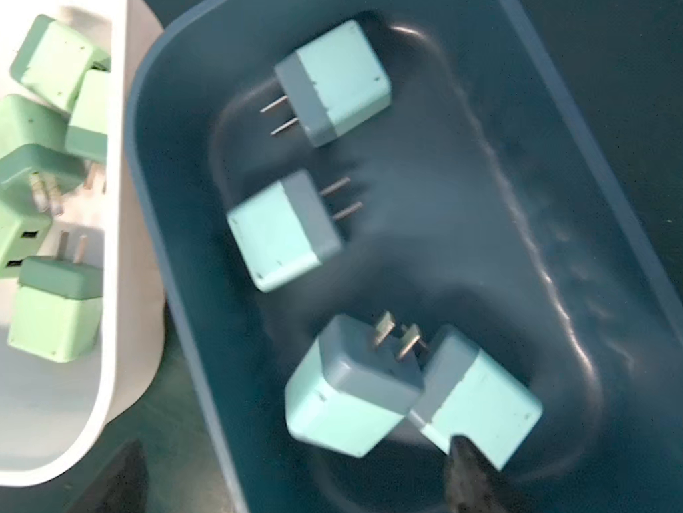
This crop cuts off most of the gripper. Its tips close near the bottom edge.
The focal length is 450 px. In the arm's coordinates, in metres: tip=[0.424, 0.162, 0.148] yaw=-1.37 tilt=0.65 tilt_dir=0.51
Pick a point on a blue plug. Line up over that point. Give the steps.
Blue plug: pixel (478, 407)
Spot straight below the gripper: (351, 392)
Offset right in the image: about 0.052 m
Offset up in the image: about -0.007 m
Image right, in the arm's axes = (cos(yaw), sin(yaw)) = (cos(-1.37), sin(-1.37)) = (0.199, -0.980)
Image up, in the arm's axes = (-sin(yaw), cos(yaw)) = (0.980, 0.199)
Move = offset right * image right + offset up * image up = 0.052 * (0.199, -0.980) + (-0.007) * (0.980, 0.199) = (0.003, -0.052) m
New position = tip + move = (0.424, 0.162) + (0.003, -0.052) = (0.427, 0.110) m
Distance to move = sqrt(0.003^2 + (-0.052)^2) = 0.052 m
Already lined up (within 0.02 m)? 0.052 >= 0.02, so no
